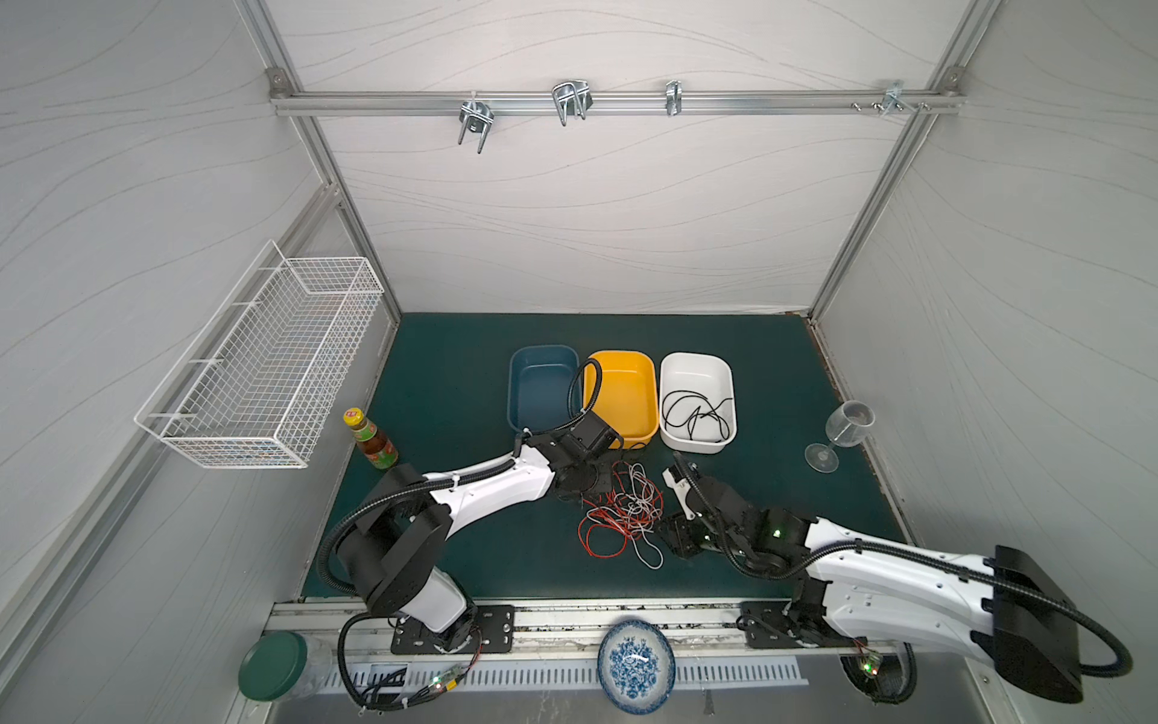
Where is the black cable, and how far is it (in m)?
(718, 417), 1.018 m
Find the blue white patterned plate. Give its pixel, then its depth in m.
(637, 662), 0.712 m
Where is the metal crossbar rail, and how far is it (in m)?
(461, 104), 0.787 m
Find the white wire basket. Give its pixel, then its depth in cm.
(252, 388), 68.5 cm
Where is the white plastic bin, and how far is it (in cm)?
(698, 414), 100.5 cm
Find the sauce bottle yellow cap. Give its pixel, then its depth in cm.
(381, 453), 88.7 cm
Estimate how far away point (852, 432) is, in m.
0.866
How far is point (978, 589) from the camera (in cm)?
44.8
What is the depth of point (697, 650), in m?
0.734
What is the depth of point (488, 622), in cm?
75.2
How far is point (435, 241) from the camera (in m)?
1.074
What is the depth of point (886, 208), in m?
0.991
